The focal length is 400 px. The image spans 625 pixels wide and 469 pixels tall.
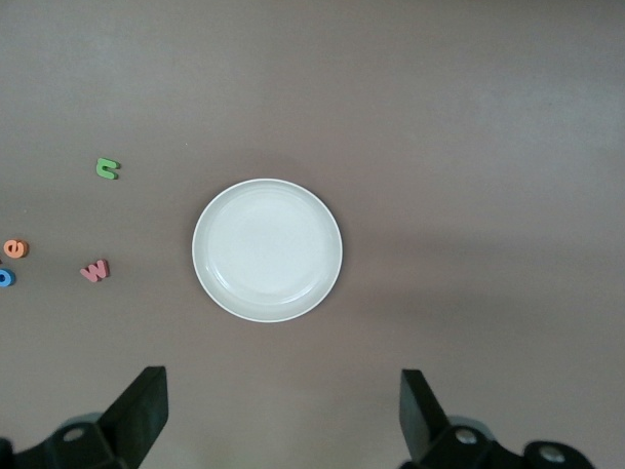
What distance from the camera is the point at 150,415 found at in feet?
0.441

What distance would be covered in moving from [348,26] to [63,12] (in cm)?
34.7

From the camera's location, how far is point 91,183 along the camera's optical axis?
1.719 feet

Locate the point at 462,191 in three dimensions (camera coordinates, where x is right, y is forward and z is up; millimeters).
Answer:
(203, 537, 59)

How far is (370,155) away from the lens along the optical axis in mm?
524

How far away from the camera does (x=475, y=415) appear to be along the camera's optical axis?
24.19 inches

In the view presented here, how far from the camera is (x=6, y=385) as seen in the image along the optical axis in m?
0.587

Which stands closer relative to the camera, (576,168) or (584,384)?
(576,168)

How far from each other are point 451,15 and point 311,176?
0.263 m

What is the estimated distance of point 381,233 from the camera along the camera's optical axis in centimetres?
54.7

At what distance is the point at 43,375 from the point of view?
1.921 feet

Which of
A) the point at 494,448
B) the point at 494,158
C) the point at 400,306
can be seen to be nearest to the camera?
the point at 494,448

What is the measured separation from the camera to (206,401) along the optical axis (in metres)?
0.602

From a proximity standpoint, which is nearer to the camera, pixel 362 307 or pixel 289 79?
pixel 289 79

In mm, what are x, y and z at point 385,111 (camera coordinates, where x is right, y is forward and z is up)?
(94, 512, 159)

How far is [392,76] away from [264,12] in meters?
0.176

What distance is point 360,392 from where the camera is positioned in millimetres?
602

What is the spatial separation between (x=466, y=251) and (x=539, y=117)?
20.0cm

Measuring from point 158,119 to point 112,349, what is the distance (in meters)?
0.338

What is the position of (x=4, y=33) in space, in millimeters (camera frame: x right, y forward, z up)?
(-375, 481, 245)

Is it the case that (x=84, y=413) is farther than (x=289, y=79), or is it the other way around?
(x=84, y=413)

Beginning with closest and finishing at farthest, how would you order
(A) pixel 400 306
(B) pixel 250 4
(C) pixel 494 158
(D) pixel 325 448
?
(B) pixel 250 4, (C) pixel 494 158, (A) pixel 400 306, (D) pixel 325 448
